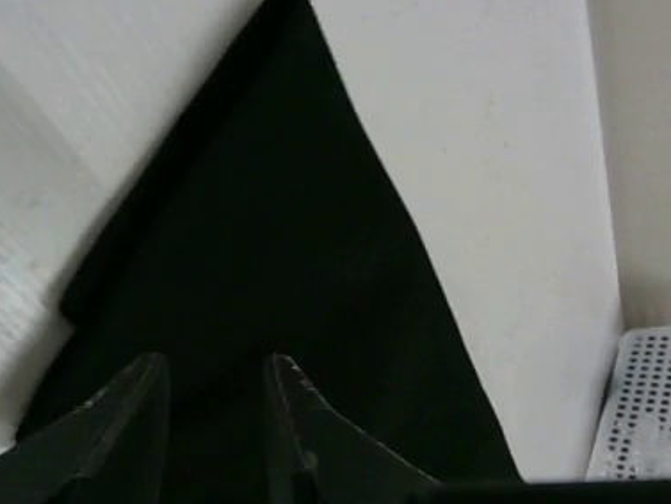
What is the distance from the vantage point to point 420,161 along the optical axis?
355 mm

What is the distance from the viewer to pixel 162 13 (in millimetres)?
199

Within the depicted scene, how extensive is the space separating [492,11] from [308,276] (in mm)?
228

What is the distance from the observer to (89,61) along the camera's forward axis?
178 mm

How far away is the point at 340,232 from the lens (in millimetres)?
290

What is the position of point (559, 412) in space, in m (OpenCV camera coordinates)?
(0.202, 0.147, 0.659)

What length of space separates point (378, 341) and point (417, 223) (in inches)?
2.65

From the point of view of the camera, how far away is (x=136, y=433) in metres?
0.105

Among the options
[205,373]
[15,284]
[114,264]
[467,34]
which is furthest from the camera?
[467,34]

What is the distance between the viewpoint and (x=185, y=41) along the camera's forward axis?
0.208 meters

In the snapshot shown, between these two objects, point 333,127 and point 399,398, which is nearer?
point 333,127

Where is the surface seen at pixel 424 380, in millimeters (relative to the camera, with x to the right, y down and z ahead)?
(46, 68, 374)

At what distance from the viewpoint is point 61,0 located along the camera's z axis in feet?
0.554

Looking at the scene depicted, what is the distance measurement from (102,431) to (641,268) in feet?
2.757

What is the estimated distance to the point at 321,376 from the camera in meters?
0.286

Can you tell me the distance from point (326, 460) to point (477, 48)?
14.05 inches

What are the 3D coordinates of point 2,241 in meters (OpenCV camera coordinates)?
(-0.080, -0.003, 0.159)

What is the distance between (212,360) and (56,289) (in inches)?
2.60

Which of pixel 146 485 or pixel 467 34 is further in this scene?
pixel 467 34

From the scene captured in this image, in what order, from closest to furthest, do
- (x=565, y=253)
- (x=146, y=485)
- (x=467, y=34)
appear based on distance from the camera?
(x=146, y=485) < (x=467, y=34) < (x=565, y=253)

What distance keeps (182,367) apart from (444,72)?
0.227 meters

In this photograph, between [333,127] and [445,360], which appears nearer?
[333,127]

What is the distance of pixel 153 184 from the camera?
0.200 m
